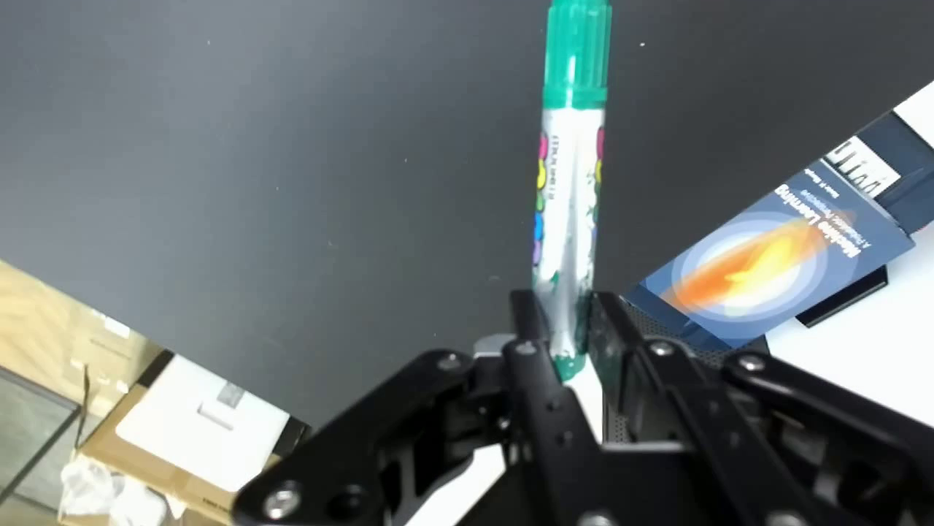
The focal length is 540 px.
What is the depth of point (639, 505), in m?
0.081
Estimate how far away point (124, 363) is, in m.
2.054
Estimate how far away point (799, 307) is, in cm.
67.3
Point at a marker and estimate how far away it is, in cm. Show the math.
Location: (571, 183)
Edges: (537, 187), (599, 191)
Size in pixels = √((599 - 537)² + (191 - 187)²) = 62 px
True size ≈ 1.8 cm
Depth = focal length · true size / size in pixels = 540 · 1.8 / 62 = 15.7 cm
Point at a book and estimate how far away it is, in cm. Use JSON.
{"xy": [766, 256], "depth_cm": 63.2}
